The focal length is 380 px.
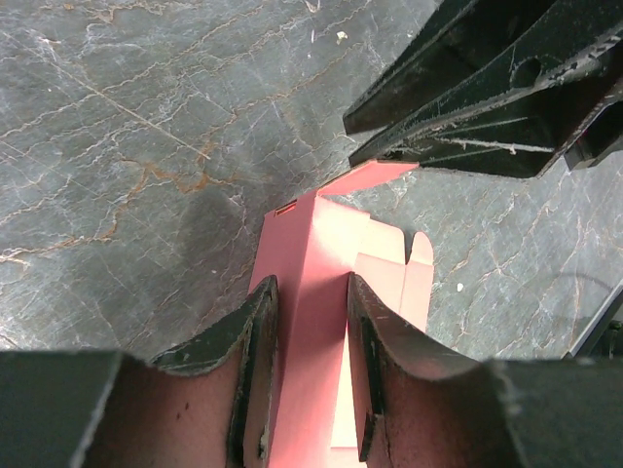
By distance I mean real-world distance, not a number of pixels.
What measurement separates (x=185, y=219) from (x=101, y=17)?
0.10 metres

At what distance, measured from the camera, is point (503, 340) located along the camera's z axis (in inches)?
13.17

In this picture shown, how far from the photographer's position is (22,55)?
0.498 ft

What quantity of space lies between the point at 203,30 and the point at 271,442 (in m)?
0.19

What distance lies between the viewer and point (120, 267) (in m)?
0.17

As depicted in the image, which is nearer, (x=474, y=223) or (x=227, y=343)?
(x=227, y=343)

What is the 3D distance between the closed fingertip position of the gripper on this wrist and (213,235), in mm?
70

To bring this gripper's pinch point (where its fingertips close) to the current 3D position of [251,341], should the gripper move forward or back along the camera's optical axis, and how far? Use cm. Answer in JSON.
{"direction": "back", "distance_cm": 5.9}

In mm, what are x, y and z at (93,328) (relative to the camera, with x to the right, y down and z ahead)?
(-96, 40, 163)

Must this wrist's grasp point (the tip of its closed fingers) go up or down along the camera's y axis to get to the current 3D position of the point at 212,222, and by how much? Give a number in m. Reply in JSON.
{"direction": "up", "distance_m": 0.026}

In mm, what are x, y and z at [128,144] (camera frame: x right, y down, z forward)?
(-86, -41, 172)

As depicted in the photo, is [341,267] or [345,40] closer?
[341,267]

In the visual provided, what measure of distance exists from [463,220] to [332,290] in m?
0.20

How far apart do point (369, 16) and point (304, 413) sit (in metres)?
0.25

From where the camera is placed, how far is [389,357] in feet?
0.23

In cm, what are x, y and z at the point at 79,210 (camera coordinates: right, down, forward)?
(-10.2, -1.1, 16.1)

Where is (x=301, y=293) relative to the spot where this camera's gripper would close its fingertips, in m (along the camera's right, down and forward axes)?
(-0.003, 0.001, -0.017)

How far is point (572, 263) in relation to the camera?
412 mm

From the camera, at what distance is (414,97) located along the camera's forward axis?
16.2cm

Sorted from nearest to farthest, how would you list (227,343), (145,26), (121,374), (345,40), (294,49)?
(121,374) → (227,343) → (145,26) → (294,49) → (345,40)

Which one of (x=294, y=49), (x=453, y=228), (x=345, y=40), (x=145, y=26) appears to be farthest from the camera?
(x=453, y=228)

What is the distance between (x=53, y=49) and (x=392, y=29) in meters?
0.21

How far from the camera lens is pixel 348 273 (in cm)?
14.2

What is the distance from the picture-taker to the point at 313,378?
0.13m

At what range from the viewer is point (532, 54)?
108mm

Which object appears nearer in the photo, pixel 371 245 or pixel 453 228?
pixel 371 245
